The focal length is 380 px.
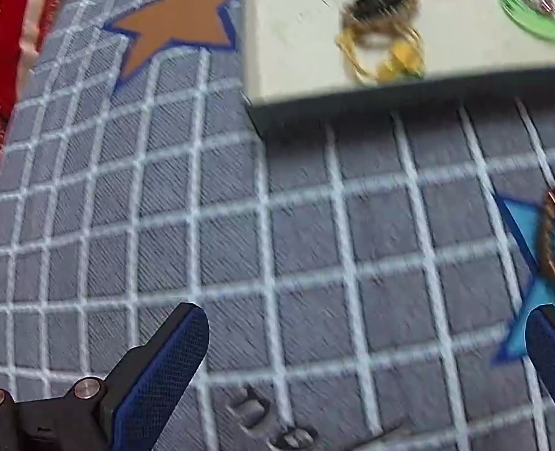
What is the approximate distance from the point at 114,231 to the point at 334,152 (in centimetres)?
13.6

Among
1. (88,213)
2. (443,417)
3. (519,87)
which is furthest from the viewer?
(88,213)

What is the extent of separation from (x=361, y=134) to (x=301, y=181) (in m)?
0.04

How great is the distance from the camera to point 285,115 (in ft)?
0.62

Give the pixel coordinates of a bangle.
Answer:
(540,14)

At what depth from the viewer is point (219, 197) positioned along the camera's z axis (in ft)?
0.68

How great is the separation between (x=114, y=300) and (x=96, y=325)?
20mm

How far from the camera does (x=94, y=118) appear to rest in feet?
0.83

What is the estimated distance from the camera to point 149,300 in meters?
0.20

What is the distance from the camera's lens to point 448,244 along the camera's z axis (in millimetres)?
172

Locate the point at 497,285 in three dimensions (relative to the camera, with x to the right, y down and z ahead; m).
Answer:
(0.103, 0.031, 0.160)

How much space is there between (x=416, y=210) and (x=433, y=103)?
0.203ft

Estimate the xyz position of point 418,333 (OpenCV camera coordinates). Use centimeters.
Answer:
(6.2, 5.0, 16.3)

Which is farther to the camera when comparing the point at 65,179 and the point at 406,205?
the point at 65,179

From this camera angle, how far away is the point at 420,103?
0.19 meters

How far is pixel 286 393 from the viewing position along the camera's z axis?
16.7cm

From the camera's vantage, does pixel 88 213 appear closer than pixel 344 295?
No

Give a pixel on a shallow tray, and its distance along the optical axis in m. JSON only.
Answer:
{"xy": [263, 107], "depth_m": 0.183}

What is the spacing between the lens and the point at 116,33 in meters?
0.28

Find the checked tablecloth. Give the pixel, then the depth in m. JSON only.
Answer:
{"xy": [363, 207], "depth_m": 0.188}
